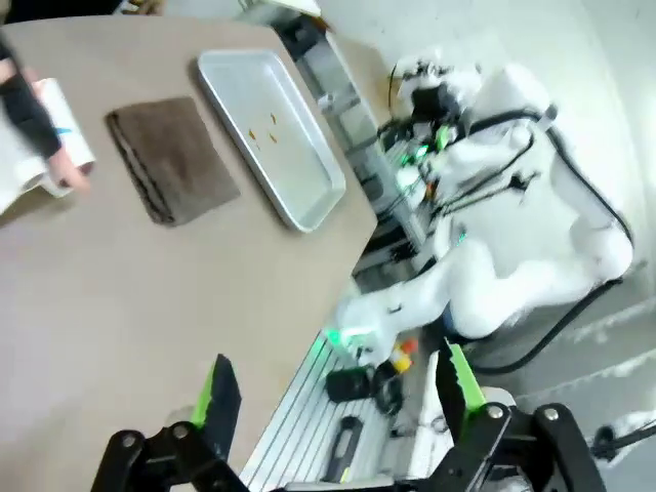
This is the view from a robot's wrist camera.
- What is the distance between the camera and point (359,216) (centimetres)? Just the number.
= 91.7
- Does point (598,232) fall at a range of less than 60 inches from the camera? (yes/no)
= yes
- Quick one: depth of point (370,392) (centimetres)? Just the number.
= 85.2
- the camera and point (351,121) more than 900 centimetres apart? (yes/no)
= no
